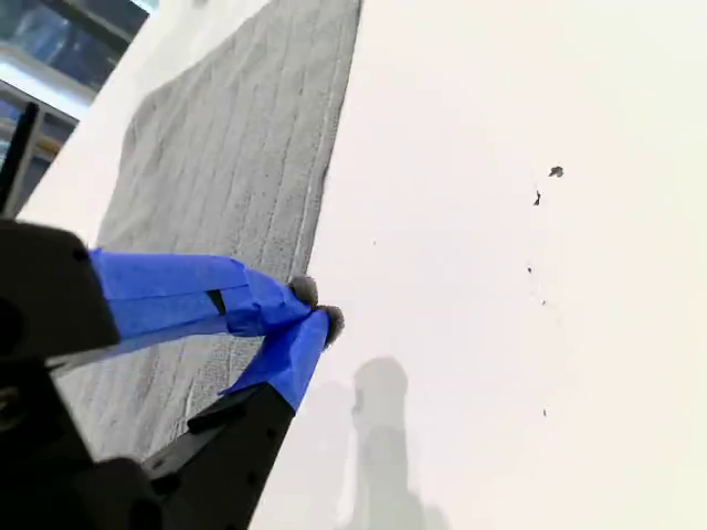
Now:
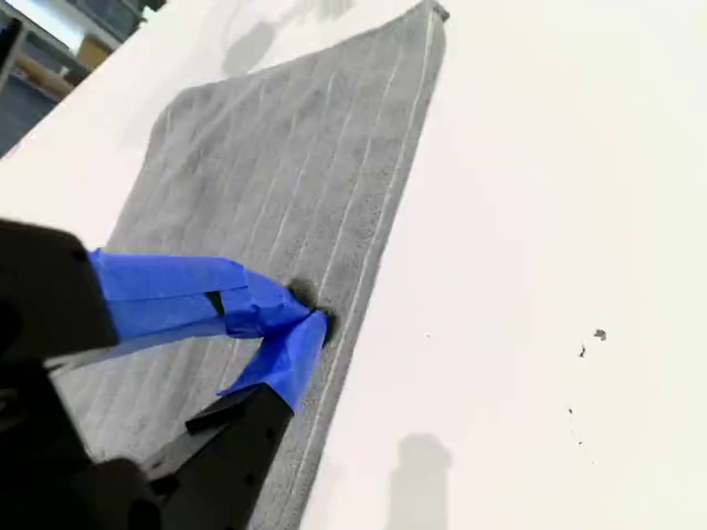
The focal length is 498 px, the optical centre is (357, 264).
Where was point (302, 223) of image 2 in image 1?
[250, 173]
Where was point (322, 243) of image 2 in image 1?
[268, 185]
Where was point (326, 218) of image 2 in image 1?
[271, 159]
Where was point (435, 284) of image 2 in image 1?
[378, 184]
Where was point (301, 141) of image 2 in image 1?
[246, 98]
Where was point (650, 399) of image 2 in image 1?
[623, 222]
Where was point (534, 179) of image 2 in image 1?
[467, 40]
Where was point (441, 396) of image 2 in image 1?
[393, 300]
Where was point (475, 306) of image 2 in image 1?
[420, 192]
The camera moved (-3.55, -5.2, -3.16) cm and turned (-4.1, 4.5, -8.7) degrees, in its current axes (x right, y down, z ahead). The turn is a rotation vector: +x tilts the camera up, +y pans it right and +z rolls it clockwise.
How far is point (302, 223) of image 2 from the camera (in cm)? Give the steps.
In image 1: (250, 173)
Lens distortion: small
Corrected for the turn = (250, 173) rotated by (4.1, -4.5, 8.7) degrees = (225, 115)
Parallax in y = 115 - 223 = -108 px
Pixels from centre = 115 - 264 = -149 px
Depth = (focal length * move down - pixels from centre * move ahead) / parallax = (498 * (-5.2) - (-149) * (-3.16)) / (-108) = (-2589.6 - 470.84) / (-108) = -3060.44 / (-108) = 28.3 cm
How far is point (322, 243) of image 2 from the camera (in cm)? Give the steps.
In image 1: (268, 185)
Lens distortion: small
Corrected for the turn = (268, 185) rotated by (4.1, -4.5, 8.7) degrees = (242, 130)
Parallax in y = 130 - 243 = -113 px
Pixels from centre = 130 - 264 = -134 px
Depth = (focal length * move down - pixels from centre * move ahead) / parallax = (498 * (-5.2) - (-134) * (-3.16)) / (-113) = (-2589.6 - 423.44) / (-113) = -3013.04 / (-113) = 26.7 cm
